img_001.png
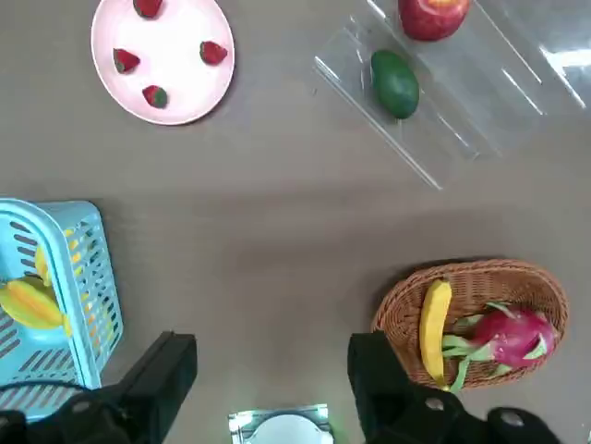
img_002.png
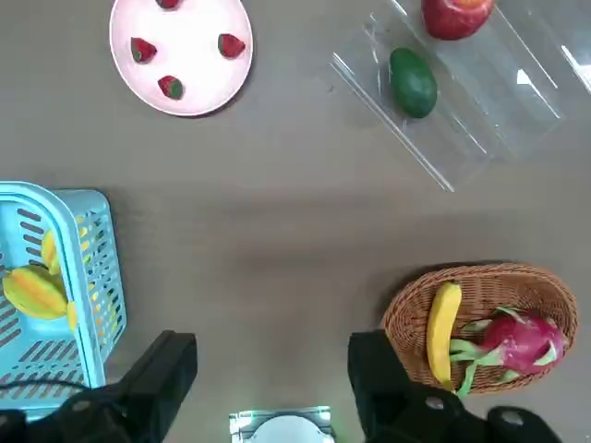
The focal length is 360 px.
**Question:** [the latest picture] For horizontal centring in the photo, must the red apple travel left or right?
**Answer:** left

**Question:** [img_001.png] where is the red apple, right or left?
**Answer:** right

